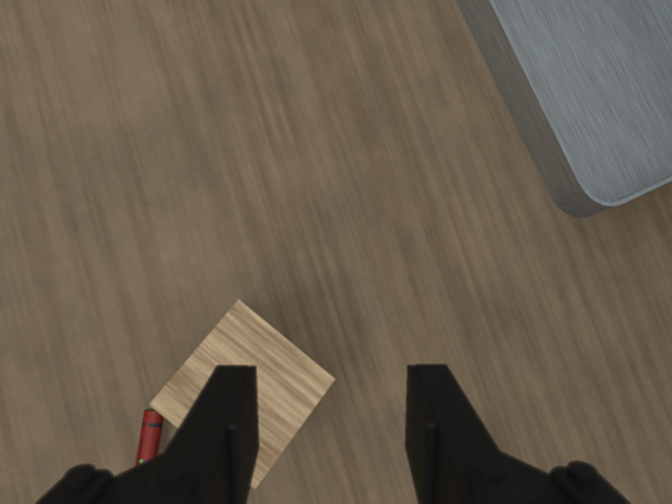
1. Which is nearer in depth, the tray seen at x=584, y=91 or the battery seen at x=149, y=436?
The battery.
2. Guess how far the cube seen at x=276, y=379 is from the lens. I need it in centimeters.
25.4 centimeters.
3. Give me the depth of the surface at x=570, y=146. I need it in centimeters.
40.5 centimeters.
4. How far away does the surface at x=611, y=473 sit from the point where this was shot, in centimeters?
36.1 centimeters.
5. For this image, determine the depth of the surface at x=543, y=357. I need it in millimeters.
365 millimeters.
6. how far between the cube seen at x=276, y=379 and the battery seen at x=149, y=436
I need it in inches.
3.2 inches.
